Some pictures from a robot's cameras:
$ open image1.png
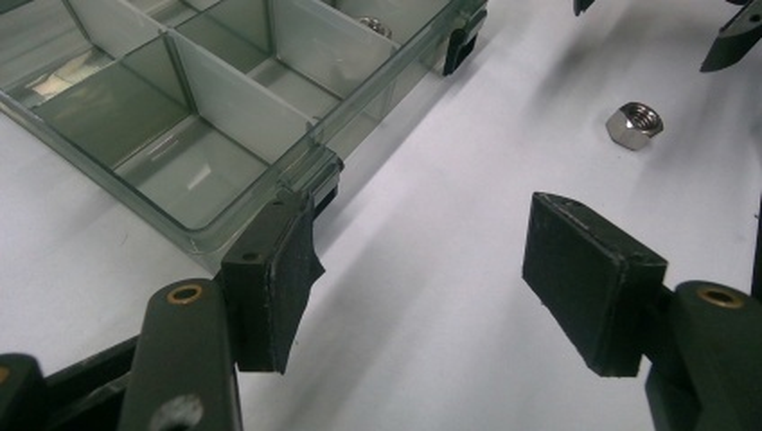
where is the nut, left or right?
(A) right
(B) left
(A)
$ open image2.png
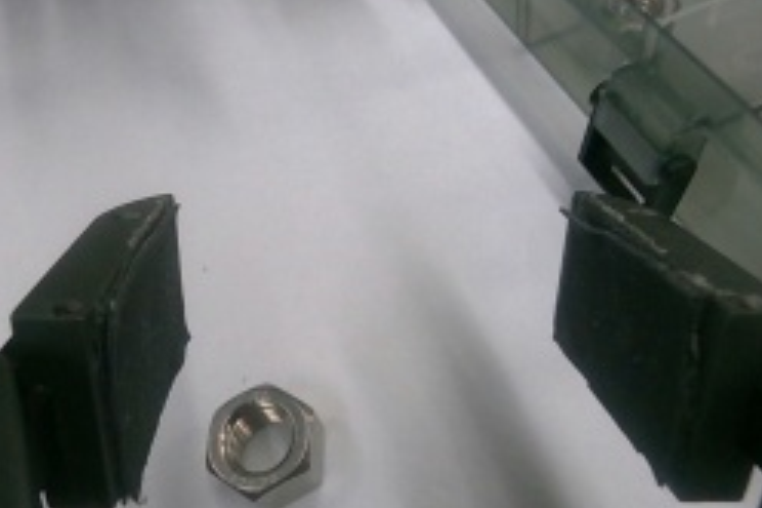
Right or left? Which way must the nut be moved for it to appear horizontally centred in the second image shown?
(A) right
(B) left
(A)
